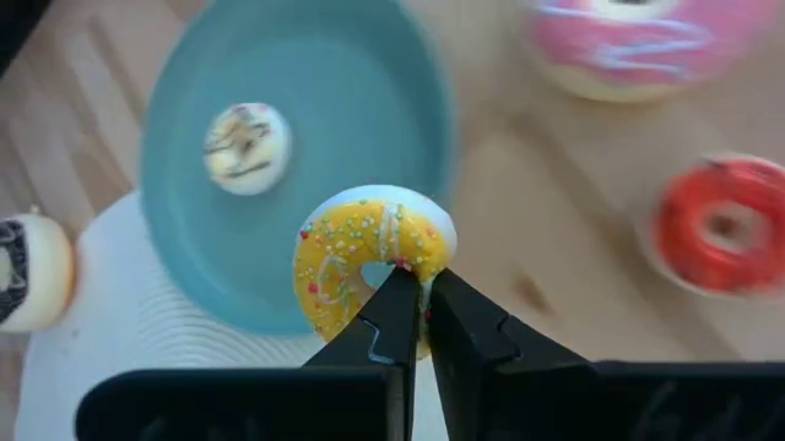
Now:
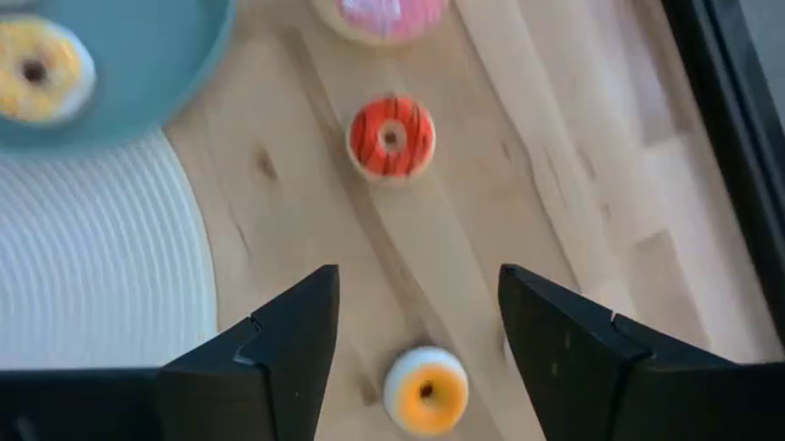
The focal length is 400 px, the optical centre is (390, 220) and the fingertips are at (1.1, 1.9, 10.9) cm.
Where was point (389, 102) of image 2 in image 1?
[708, 177]
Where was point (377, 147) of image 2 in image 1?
[703, 248]
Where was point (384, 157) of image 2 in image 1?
[721, 260]
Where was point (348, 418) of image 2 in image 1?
out of view
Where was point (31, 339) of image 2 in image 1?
out of view
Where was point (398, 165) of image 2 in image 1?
[754, 271]
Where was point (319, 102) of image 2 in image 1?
[583, 195]
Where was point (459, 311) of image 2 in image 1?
out of view
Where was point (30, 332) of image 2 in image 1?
out of view
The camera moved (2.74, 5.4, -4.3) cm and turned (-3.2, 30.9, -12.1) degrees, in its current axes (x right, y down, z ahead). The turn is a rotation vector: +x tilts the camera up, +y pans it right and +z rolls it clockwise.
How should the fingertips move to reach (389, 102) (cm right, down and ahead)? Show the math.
Match in image 1: (708, 177)
Lens distortion: small
Without the rotation = (708, 177) rotated by (3.2, -30.9, 12.1) degrees = (448, 199)
Parallax in y = 199 − 102 = 97 px
Pixels from centre = 199 − 220 = -21 px
Depth = (focal length × move down − pixels from centre × move ahead) ÷ parallax = (400 × 5.4 − (-21) × (-4.3)) ÷ 97 = (2160 − 90.3) ÷ 97 = 2069.7 ÷ 97 = 21.3 cm
Right of the camera = (x − centre x) × depth ÷ focal length = (389 − 390) × 21.3 ÷ 400 = -0.1 cm
Down from the camera = (y − centre y) × depth ÷ focal length = (102 − 220) × 21.3 ÷ 400 = -6.3 cm
Offset = (right, down, depth) − fingertips = (-0.1, -6.3, 21.3) − (1.1, 1.9, 10.9) = (-1.2, -8.2, 10.4) cm
Between the fingers? no
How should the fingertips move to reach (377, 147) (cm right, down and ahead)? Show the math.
Match in image 1: (703, 248)
Lens distortion: small
Without the rotation = (703, 248) rotated by (3.2, -30.9, 12.1) degrees = (433, 253)
Parallax in y = 253 − 147 = 106 px
Pixels from centre = 253 − 220 = 33 px
Depth = (focal length × move down − pixels from centre × move ahead) ÷ parallax = (400 × 5.4 − 33 × (-4.3)) ÷ 106 = (2160 − (-141.9)) ÷ 106 = 2301.9 ÷ 106 = 21.7 cm
Right of the camera = (x − centre x) × depth ÷ focal length = (377 − 390) × 21.7 ÷ 400 = -0.7 cm
Down from the camera = (y − centre y) × depth ÷ focal length = (147 − 220) × 21.7 ÷ 400 = -4.0 cm
Offset = (right, down, depth) − fingertips = (-0.7, -4.0, 21.7) − (1.1, 1.9, 10.9) = (-1.8, -5.9, 10.8) cm
Between the fingers? no
